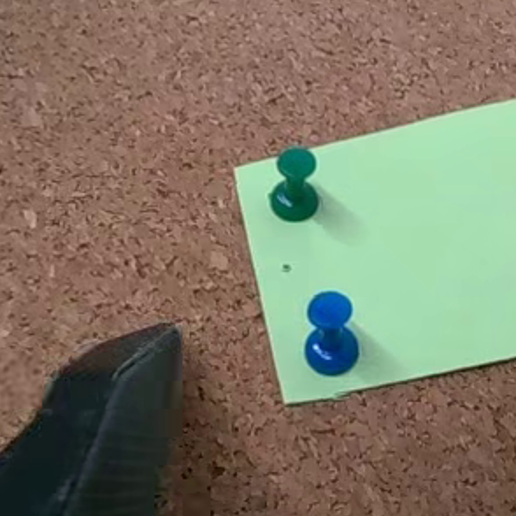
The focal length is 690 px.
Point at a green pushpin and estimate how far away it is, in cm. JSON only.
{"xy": [293, 199], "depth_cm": 12.2}
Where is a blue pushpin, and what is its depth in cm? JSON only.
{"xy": [332, 346], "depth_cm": 10.6}
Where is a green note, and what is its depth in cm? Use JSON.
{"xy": [473, 225], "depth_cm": 12.3}
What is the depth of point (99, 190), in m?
0.13
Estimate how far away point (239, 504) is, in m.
0.10
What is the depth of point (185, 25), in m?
0.15
